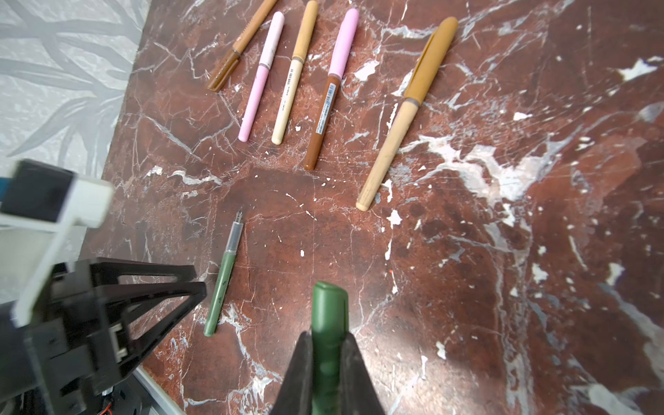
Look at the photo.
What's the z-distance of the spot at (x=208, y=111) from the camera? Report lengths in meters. 0.317 meters
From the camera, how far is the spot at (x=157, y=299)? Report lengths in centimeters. 18.8 centimeters
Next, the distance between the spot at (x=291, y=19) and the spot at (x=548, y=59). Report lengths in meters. 0.242 meters
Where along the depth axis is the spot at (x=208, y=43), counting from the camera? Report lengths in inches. 13.8 inches
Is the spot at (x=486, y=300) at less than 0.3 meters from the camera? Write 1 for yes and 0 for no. 1
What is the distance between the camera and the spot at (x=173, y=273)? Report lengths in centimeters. 23.7 centimeters
